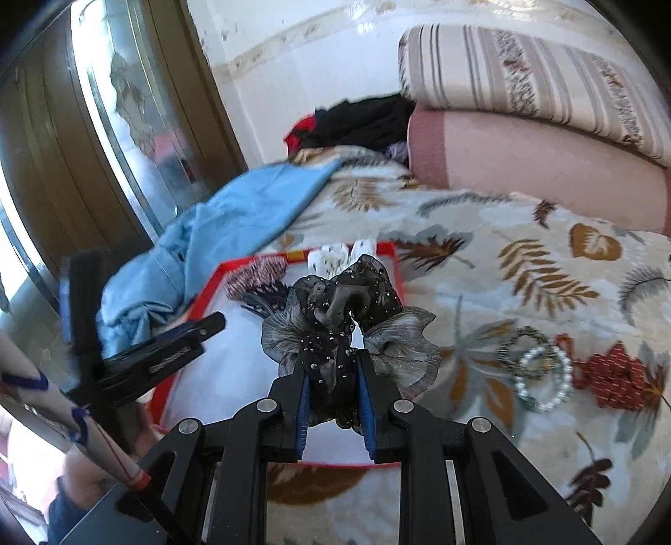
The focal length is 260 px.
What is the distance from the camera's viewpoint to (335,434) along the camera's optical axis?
0.190 meters

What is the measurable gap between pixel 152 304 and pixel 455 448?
41.4 centimetres

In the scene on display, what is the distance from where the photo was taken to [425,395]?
0.665 ft

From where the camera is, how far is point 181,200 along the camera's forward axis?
0.933 metres

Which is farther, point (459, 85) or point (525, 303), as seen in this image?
point (459, 85)

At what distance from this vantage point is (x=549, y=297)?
0.750 feet

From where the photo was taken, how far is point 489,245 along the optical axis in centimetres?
31.7

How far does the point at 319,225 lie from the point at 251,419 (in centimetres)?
41.9

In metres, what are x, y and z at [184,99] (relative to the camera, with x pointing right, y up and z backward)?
(-0.640, 0.827, -0.751)

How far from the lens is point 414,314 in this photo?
138 millimetres

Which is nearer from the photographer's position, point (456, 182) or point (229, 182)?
point (456, 182)

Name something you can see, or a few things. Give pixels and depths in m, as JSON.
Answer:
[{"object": "black-grey organza bow clip", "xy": [339, 319], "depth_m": 0.127}]

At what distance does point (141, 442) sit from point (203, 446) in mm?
130

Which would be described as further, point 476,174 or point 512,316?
point 476,174

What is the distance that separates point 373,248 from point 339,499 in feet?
0.863

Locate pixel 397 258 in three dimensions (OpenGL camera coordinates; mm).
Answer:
(91, 42, -344)

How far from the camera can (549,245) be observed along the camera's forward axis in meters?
0.282

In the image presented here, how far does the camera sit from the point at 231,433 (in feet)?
0.208
